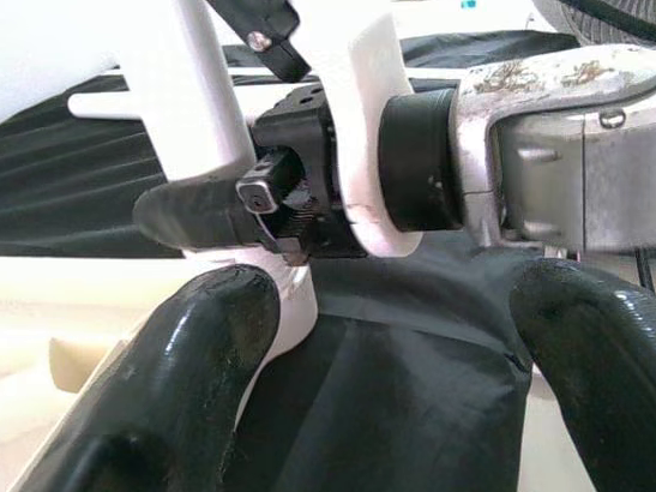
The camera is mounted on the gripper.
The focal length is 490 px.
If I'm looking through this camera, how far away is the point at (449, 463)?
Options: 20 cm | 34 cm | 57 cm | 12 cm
20 cm
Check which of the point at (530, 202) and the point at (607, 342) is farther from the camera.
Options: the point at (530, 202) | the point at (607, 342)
the point at (530, 202)
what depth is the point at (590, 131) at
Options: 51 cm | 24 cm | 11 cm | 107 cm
11 cm
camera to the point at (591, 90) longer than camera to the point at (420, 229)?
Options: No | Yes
No
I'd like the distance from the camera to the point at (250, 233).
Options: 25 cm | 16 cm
16 cm
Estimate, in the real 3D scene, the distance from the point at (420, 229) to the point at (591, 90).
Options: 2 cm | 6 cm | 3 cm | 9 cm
6 cm
